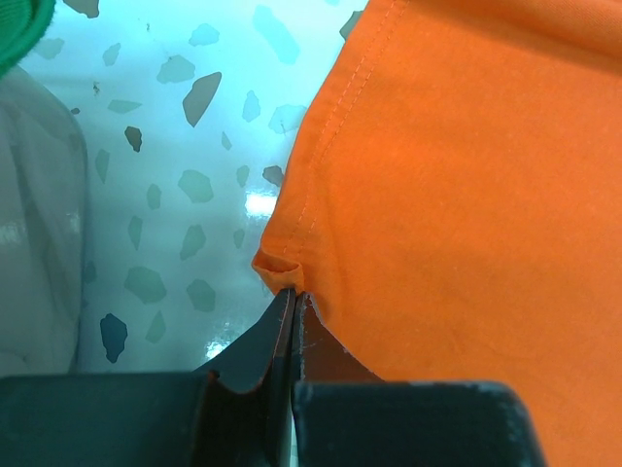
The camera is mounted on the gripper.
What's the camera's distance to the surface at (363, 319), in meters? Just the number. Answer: 0.166
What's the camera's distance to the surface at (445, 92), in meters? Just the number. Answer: 0.169
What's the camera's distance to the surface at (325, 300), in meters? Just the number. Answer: 0.162
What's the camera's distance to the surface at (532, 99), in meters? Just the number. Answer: 0.168
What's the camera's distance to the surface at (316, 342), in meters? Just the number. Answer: 0.092
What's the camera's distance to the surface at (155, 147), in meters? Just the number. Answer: 0.174
